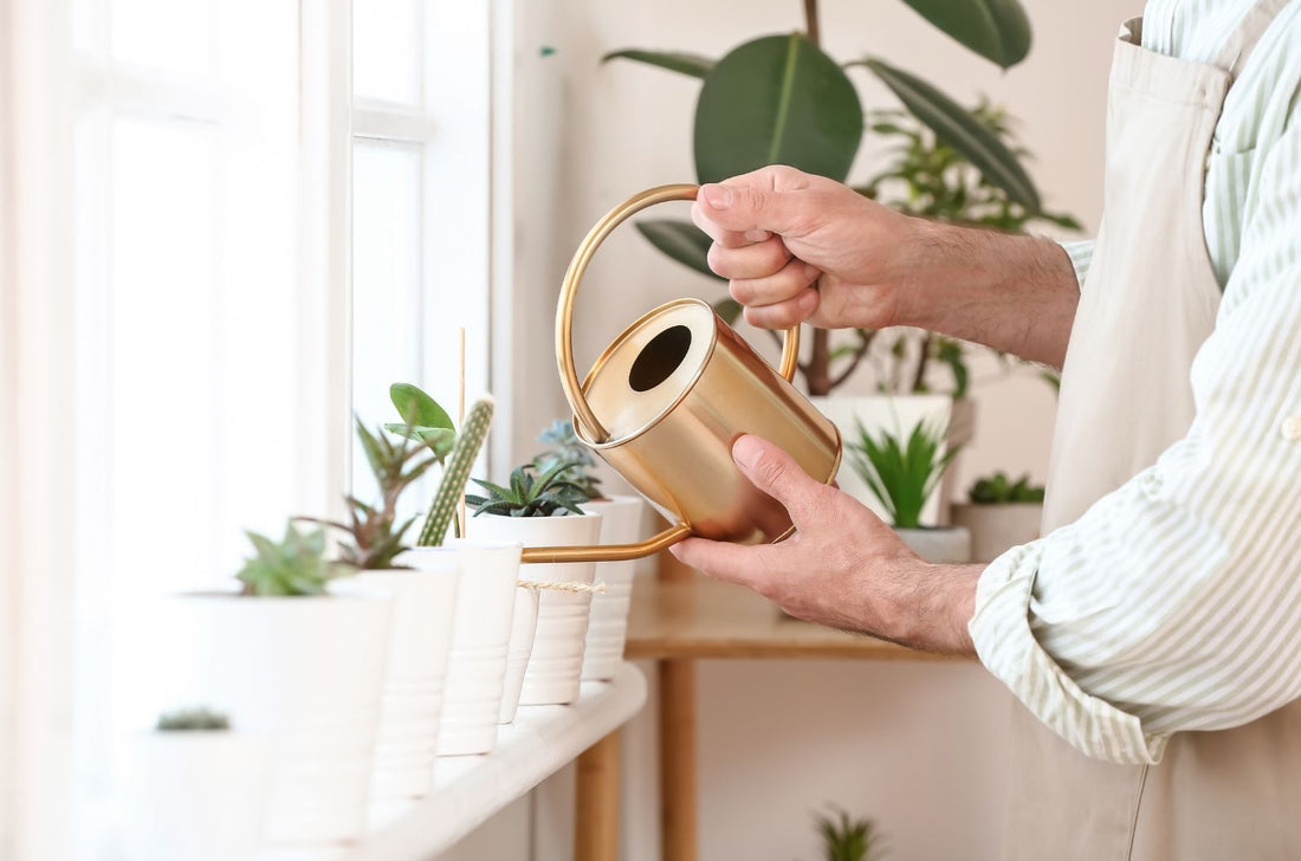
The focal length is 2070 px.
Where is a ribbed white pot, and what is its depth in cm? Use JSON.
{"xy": [291, 694], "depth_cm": 98.2}
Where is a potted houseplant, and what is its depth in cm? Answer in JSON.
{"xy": [410, 616], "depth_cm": 109.3}
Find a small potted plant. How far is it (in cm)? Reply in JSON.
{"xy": [477, 576], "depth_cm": 117.6}
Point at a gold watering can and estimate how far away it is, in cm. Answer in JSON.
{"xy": [685, 412], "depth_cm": 119.8}
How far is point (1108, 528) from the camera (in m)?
1.139
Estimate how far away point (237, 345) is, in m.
1.285
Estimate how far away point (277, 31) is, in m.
1.268
